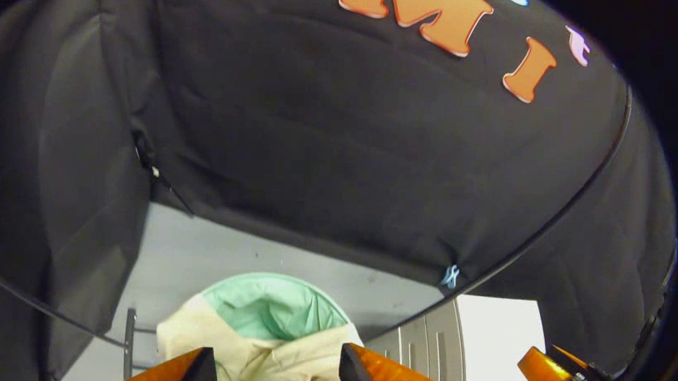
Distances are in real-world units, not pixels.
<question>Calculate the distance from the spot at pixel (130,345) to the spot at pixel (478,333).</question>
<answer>1.005 metres</answer>
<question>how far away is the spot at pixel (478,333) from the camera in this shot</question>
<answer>0.487 metres</answer>
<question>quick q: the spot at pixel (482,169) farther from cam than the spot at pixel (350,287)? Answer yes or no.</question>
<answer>No</answer>
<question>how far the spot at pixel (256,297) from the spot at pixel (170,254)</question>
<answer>0.608 metres</answer>
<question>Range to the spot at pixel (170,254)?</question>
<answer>0.858 metres</answer>
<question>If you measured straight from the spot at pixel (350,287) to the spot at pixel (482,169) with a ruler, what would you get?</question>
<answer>0.765 metres</answer>
